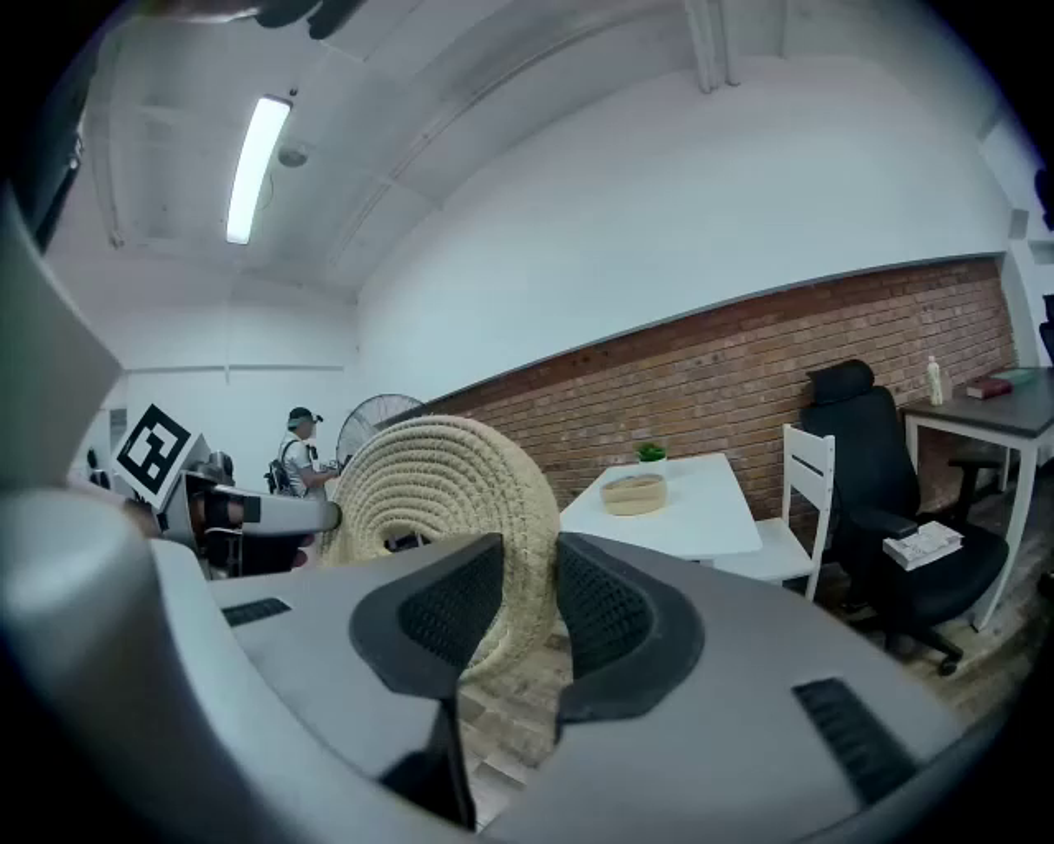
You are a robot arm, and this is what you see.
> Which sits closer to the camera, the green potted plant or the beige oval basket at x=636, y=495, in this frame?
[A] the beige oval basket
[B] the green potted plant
[A]
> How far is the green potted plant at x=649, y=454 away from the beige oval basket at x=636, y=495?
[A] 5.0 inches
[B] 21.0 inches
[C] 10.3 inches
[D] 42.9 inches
[C]
